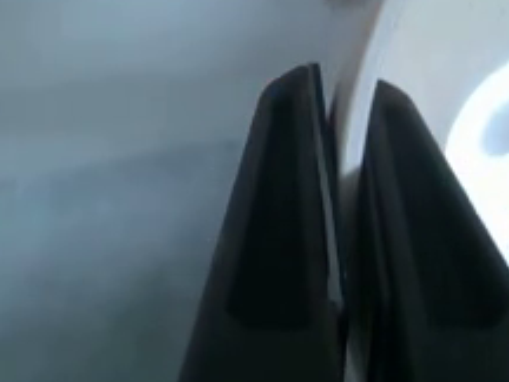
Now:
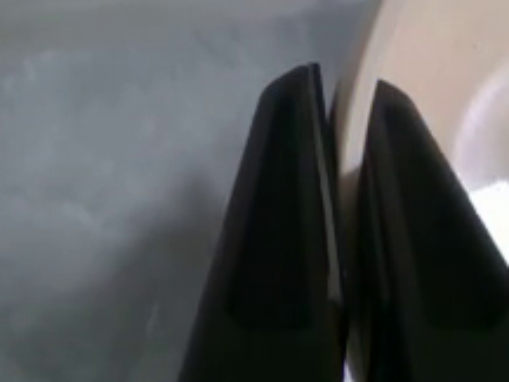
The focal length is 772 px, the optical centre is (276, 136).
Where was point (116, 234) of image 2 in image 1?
[98, 319]
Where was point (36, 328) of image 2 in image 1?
out of view
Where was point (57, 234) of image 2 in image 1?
[47, 320]
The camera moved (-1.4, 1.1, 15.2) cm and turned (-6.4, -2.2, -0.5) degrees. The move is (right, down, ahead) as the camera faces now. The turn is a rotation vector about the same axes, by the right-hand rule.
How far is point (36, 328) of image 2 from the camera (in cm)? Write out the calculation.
Same point in image 1: out of view, so can't triangulate
Depth ~ 76.4 cm
